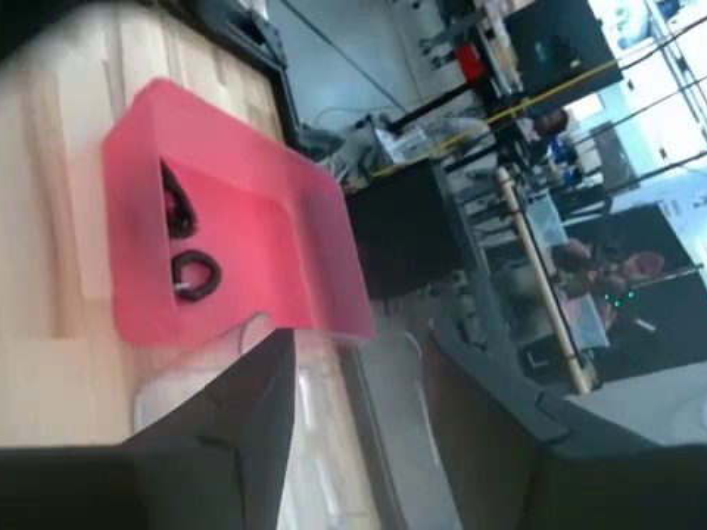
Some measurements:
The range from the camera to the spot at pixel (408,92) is 4866 millimetres.
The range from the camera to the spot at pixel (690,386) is 3767 millimetres.
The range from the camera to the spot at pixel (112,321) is 305 millimetres.
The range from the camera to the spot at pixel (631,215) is 3508 millimetres.
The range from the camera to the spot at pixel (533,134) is 3495 millimetres.
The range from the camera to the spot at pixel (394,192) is 2471 millimetres.
